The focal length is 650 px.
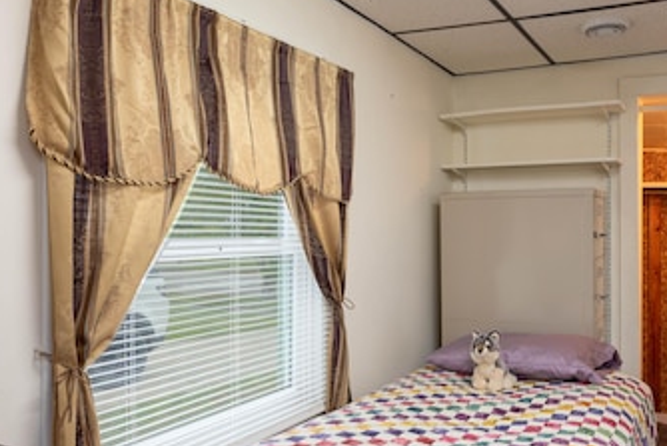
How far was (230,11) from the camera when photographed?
7.43ft

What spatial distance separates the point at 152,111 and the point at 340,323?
120 centimetres

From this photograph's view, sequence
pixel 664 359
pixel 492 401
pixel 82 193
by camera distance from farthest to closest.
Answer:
pixel 664 359, pixel 492 401, pixel 82 193

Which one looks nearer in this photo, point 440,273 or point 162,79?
point 162,79

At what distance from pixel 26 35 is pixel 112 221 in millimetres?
464

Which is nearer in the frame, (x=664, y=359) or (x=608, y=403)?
(x=608, y=403)

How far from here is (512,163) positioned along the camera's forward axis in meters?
3.61

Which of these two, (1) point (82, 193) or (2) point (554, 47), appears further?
(2) point (554, 47)

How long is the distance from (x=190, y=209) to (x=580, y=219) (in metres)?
1.98

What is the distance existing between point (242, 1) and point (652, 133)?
3313mm

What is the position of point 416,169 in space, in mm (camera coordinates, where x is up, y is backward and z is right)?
(282, -3479, 457)

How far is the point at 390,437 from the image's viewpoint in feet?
6.78

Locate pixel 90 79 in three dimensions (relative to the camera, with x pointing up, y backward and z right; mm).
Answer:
(344, -1720, -581)

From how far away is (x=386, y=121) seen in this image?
3185 millimetres

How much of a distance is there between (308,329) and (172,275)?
750mm

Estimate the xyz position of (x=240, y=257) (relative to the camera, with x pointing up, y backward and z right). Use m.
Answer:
(-0.13, -2.37, -0.32)

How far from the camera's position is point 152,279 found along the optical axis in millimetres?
2029

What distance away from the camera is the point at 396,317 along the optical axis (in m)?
3.23

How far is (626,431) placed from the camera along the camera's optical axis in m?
2.15

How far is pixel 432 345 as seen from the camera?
361 cm

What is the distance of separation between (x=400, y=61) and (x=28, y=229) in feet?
7.06

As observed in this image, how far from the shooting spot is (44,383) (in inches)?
65.3

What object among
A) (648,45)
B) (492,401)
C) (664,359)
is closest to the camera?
(492,401)
